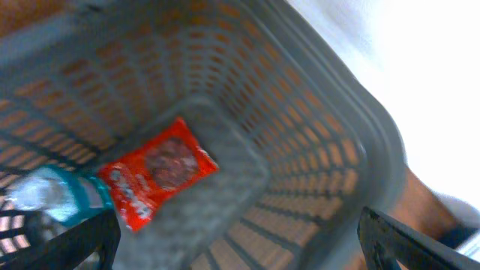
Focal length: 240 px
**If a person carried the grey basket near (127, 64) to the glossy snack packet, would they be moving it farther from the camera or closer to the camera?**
farther

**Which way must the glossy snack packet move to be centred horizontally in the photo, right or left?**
right

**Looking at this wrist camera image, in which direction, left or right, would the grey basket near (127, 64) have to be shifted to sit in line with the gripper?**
right

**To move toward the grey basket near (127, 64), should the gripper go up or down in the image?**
up

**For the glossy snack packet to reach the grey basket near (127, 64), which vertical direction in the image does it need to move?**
up

